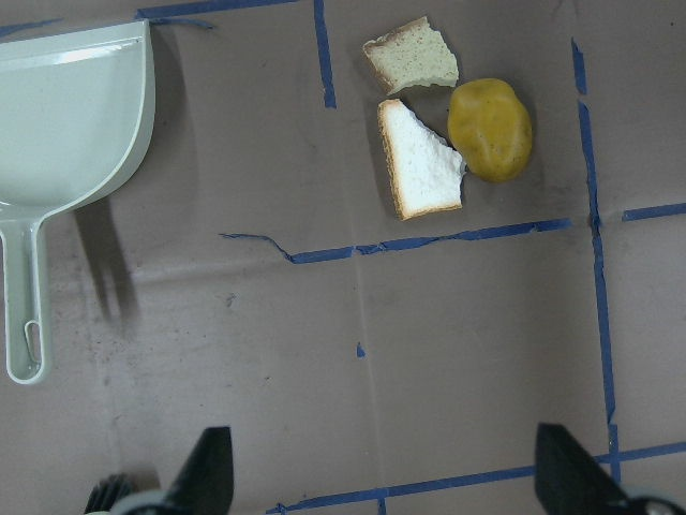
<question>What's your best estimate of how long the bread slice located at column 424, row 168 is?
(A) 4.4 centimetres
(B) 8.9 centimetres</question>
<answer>(B)</answer>
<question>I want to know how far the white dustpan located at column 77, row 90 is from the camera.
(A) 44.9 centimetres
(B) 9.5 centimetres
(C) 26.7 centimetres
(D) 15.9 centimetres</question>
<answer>(A)</answer>
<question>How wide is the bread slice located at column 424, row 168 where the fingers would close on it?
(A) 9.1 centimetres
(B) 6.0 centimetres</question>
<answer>(B)</answer>
